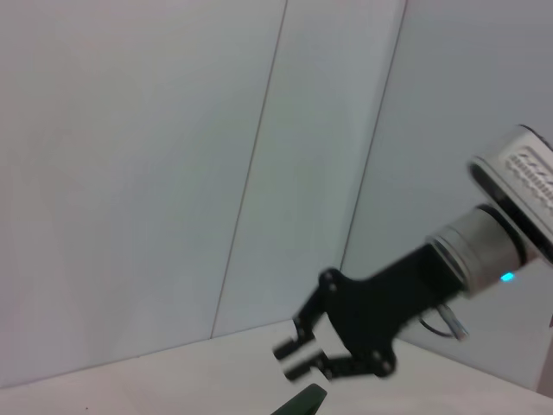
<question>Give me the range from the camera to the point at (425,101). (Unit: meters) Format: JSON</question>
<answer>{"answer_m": 1.016}</answer>
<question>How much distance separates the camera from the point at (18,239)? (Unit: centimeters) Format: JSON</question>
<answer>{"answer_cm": 48.7}</answer>
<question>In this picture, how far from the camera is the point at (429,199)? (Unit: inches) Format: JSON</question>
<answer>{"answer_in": 39.7}</answer>
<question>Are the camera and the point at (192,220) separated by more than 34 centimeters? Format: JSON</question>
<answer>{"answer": true}</answer>
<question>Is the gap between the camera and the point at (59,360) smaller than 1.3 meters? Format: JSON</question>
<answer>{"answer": true}</answer>
